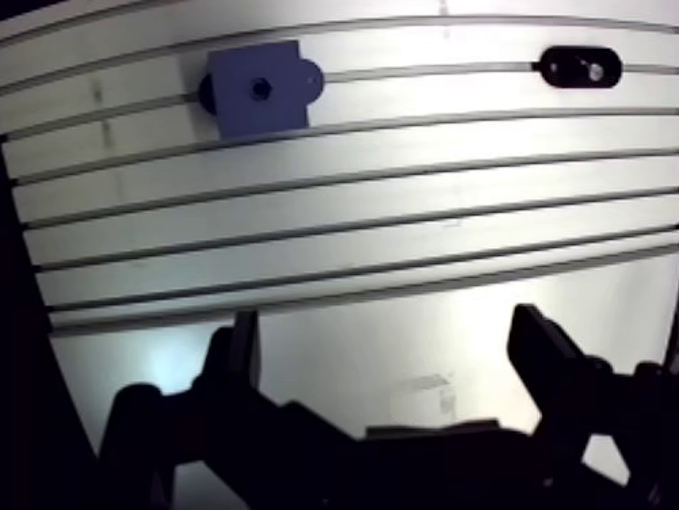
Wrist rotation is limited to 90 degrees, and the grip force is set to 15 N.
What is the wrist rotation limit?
90 degrees
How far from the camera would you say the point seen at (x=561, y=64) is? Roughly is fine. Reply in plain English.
The distance from the camera to the point seen at (x=561, y=64) is 0.48 m.
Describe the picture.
A dark gripper reaches over a pale metal surface with long grooves, where a bluish-purple square block and a black rounded piece sit.
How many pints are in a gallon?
8 pints
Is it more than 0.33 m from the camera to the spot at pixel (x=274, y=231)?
Yes.
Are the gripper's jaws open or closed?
Open
